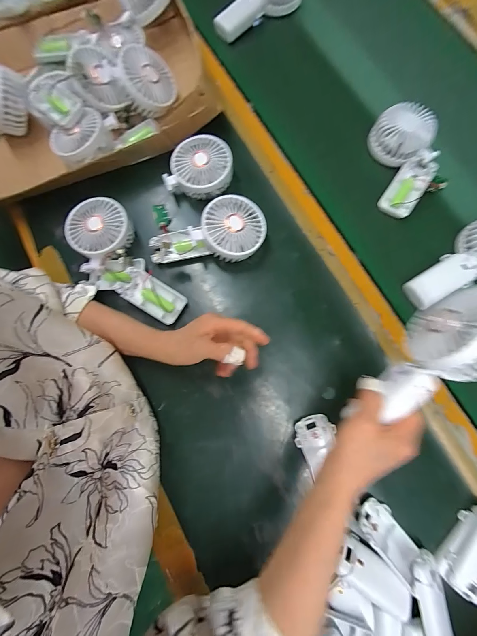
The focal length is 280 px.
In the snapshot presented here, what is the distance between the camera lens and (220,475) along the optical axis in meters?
0.368

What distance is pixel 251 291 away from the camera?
0.420 meters

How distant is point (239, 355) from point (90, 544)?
208 mm

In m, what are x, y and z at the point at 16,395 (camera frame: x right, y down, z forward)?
(-0.180, 0.063, 0.228)

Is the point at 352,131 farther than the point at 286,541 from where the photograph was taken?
Yes

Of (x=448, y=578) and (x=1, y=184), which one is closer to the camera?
(x=448, y=578)

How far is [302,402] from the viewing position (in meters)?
0.380

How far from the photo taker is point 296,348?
0.396m

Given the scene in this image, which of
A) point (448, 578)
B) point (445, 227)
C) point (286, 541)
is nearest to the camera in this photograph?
point (286, 541)

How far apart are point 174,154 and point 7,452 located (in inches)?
16.15

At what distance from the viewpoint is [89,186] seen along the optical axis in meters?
0.476

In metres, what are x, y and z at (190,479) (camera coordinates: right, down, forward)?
(-0.063, 0.211, 0.369)

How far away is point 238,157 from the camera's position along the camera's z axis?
0.461 m

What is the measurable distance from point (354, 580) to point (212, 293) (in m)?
0.385

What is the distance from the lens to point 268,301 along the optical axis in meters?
0.415

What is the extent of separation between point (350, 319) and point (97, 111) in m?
0.502

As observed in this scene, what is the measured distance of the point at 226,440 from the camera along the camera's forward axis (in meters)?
0.376

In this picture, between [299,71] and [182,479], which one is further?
[299,71]

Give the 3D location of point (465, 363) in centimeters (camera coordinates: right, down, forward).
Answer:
(18.8, 3.8, 23.4)

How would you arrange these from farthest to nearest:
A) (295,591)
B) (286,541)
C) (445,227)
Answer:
1. (445,227)
2. (286,541)
3. (295,591)

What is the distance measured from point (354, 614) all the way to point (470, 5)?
98.4 cm

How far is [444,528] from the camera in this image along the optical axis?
13.65 inches

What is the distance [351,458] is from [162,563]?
301 mm
